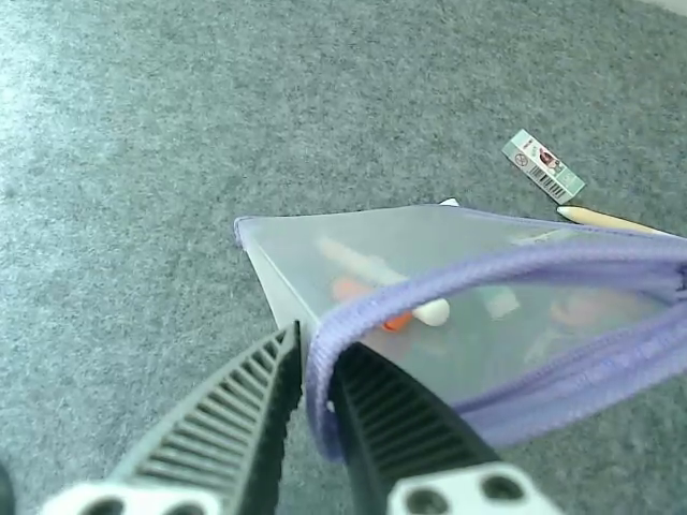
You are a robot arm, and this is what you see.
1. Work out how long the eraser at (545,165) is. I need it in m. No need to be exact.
0.06m.
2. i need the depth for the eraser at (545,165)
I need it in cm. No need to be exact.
35cm.
